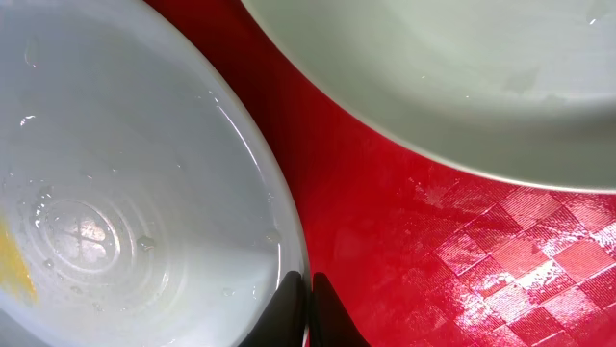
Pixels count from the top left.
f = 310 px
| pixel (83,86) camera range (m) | 0.10 |
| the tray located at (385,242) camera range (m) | 0.11 |
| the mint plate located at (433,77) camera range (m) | 0.08 |
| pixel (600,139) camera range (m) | 0.08 |
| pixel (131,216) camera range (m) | 0.12 |
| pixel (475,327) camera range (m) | 0.11 |
